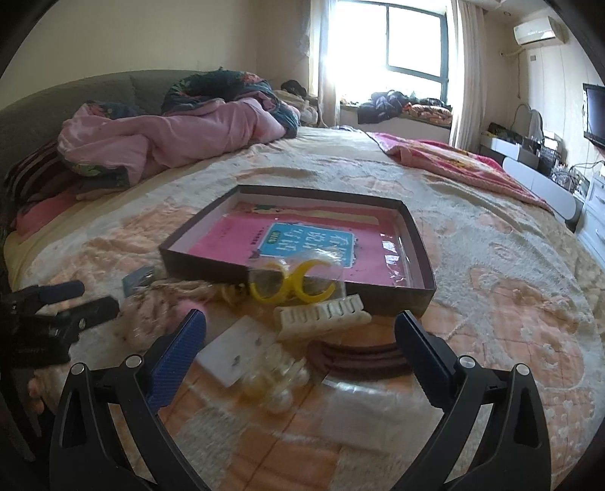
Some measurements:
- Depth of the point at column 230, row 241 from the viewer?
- That's 12.5 inches.
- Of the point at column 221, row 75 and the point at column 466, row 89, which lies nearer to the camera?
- The point at column 221, row 75 is nearer.
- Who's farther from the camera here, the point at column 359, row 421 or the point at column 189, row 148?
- The point at column 189, row 148 sits farther back.
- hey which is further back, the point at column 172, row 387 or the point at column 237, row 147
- The point at column 237, row 147 is further away.
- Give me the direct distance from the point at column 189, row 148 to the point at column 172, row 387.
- Approximately 32.1 inches.
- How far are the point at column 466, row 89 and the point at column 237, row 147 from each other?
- Roughly 104.4 inches in a straight line.
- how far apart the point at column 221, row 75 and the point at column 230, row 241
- About 49.8 inches apart.
